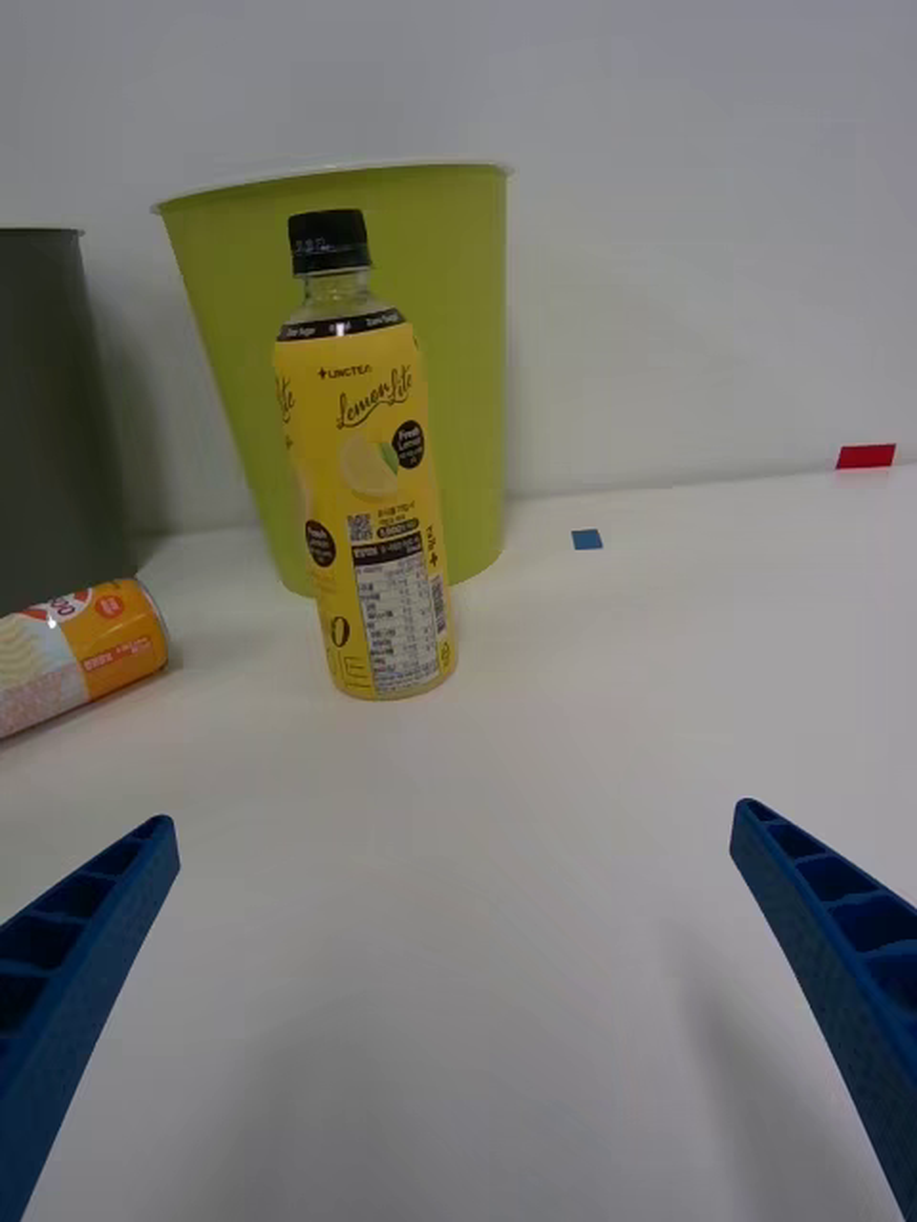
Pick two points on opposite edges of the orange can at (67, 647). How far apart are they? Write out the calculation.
Physical size: about 5.2 cm
Edge pixels: (48, 602), (90, 701)
Size in pixels = sqrt((90 - 48)^2 + (701 - 602)^2) = 108 px
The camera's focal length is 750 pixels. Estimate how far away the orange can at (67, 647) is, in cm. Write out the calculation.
Depth = focal length * physical size / size in pixels = 750 * 5.2 / 108 = 36.1 cm
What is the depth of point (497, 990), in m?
0.209
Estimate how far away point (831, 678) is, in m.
0.333
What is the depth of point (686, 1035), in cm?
19.1
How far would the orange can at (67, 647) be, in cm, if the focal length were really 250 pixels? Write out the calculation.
Depth = focal length * physical size / size in pixels = 250 * 5.2 / 108 = 12.0 cm
